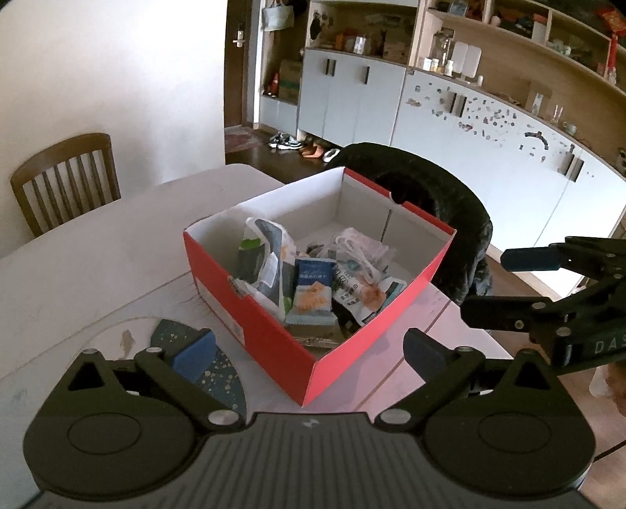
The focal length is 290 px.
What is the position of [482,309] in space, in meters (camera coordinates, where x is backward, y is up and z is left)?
(-0.140, -0.026, -0.094)

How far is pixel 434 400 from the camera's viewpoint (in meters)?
0.063

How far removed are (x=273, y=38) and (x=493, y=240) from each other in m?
2.720

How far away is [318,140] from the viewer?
253.3 cm

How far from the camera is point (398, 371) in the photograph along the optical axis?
1.061 ft

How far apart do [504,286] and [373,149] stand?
143.5 centimetres

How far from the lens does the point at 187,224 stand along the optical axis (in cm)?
48.6

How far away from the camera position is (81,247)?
1.351ft

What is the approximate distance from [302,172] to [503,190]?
1.540 meters

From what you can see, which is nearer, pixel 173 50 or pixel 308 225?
pixel 308 225

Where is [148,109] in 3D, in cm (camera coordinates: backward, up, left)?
(-94.6, 62.0, 66.0)

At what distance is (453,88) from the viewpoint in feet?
4.657

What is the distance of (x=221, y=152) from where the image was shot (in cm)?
133.8

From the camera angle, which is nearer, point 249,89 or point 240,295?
point 240,295

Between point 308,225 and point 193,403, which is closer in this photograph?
point 193,403

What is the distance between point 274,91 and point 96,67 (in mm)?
2165

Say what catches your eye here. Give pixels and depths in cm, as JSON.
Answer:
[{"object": "desk", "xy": [97, 254], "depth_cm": 40.5}, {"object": "red box", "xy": [273, 333], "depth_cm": 23.6}]

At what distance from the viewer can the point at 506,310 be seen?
4.99 inches
